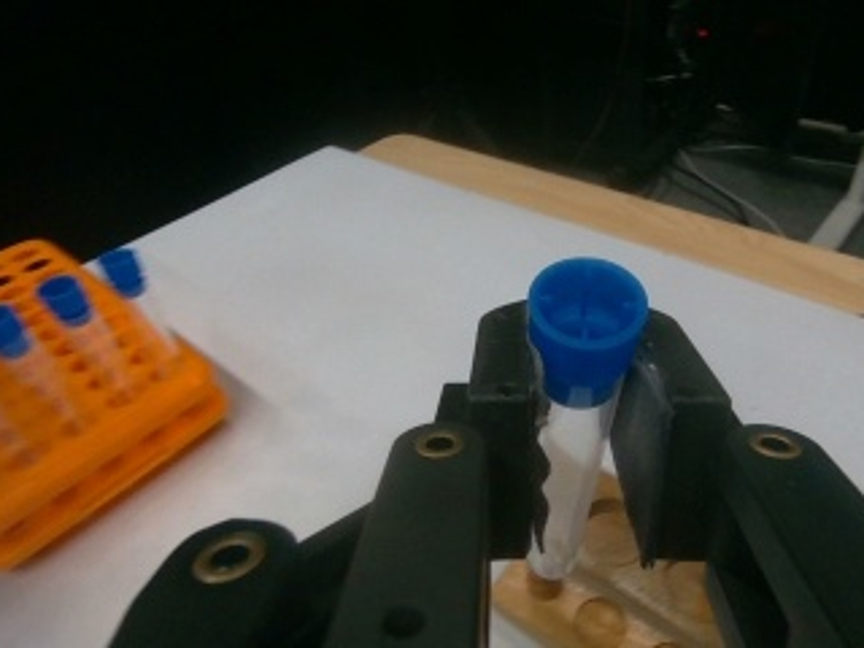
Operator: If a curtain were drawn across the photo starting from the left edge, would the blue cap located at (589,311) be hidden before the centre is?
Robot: No.
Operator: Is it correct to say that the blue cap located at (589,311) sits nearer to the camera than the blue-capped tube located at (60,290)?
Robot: Yes.
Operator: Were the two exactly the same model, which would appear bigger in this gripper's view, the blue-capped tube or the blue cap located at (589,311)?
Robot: The blue cap.
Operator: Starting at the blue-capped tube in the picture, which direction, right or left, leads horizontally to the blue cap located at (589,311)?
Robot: Right.
